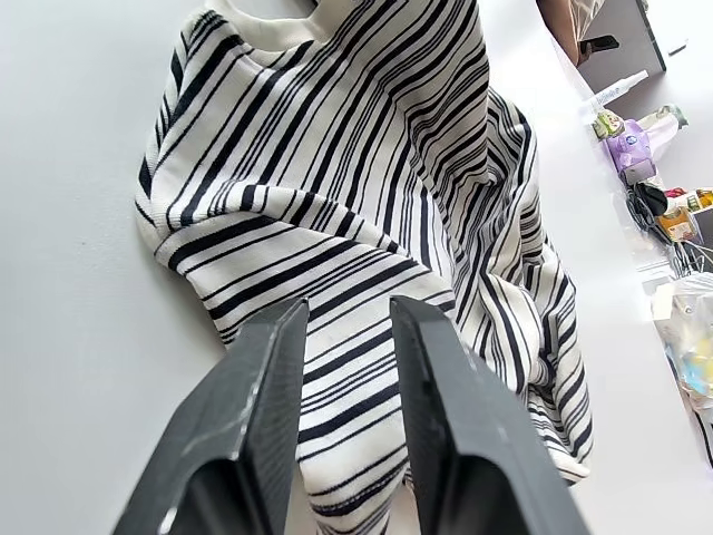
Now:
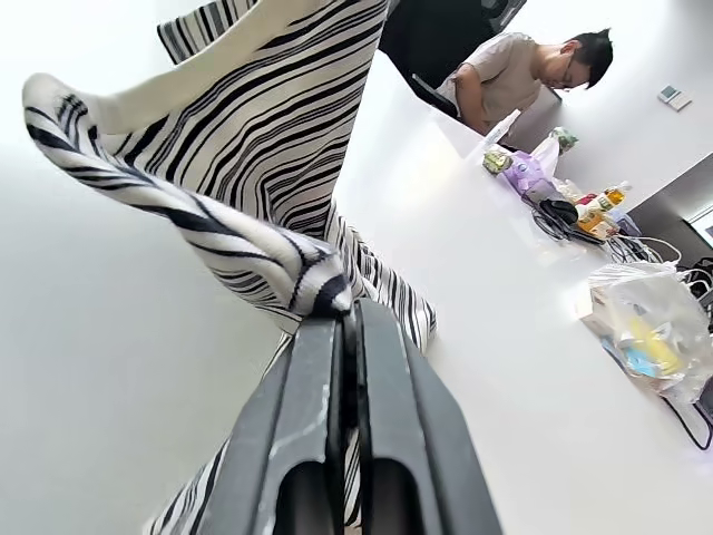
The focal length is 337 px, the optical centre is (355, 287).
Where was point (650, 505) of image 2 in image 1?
[680, 511]
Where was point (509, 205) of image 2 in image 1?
[606, 179]
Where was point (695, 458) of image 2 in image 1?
[709, 475]
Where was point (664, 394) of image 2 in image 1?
[701, 411]
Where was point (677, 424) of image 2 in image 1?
[702, 440]
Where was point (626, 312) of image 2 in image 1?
[699, 326]
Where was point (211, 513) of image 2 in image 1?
on the gripper
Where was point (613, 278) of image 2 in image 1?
[704, 289]
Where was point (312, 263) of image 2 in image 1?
moved
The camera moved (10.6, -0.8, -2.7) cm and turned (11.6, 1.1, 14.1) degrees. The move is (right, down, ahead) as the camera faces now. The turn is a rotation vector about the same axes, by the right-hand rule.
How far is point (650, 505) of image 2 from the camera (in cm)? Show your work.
In image 1: (680, 511)
Lens distortion: too large to triangulate
Depth ≈ 36.1 cm
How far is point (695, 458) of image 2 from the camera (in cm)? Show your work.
In image 1: (709, 475)
Lens distortion: too large to triangulate
Depth ≈ 50.8 cm
